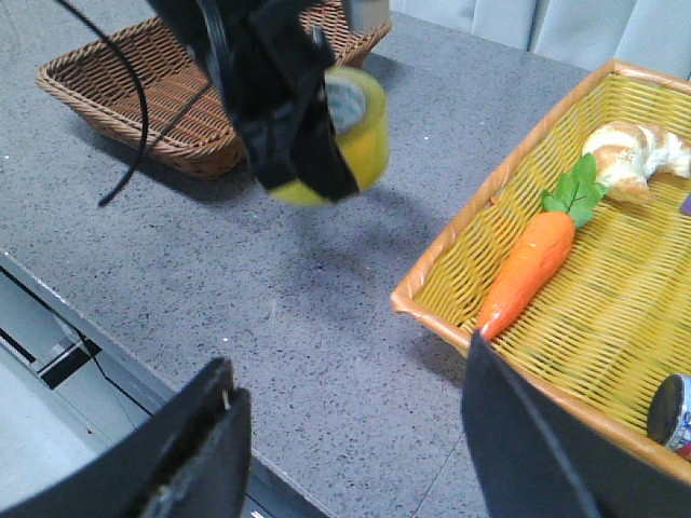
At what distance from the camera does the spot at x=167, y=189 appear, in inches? It's roughly 20.4 inches from the lens.
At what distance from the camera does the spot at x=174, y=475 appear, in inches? It's roughly 2.9 inches from the lens.
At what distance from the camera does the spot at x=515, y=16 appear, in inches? It's roughly 27.9 inches from the lens.
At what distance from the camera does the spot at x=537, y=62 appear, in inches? It's roughly 27.8 inches from the lens.
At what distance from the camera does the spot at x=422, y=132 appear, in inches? It's roughly 23.3 inches from the lens.
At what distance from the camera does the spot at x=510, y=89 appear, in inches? It's roughly 25.8 inches from the lens.
